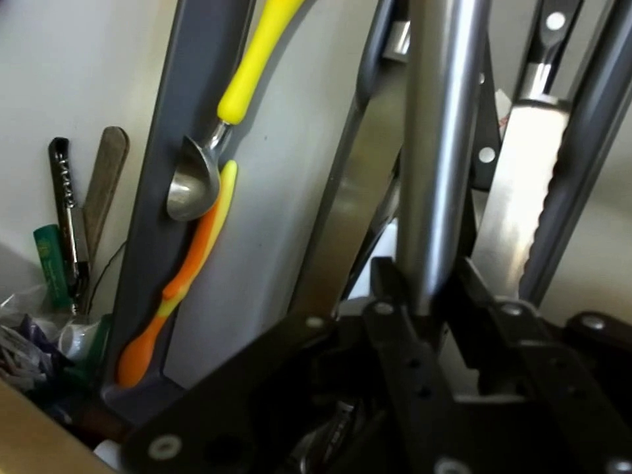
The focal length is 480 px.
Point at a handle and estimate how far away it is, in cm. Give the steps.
Pixel: (541, 54)
Opposite edges: (530, 42), (562, 53)
Size in pixels = sqrt((562 - 530)^2 + (53 - 42)^2) = 34 px
Real size ≈ 1.5 cm
Depth = focal length * real size / size in pixels = 480 * 1.5 / 34 = 21.2 cm
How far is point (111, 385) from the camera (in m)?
0.331
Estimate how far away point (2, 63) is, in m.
0.435
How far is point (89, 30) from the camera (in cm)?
38.4
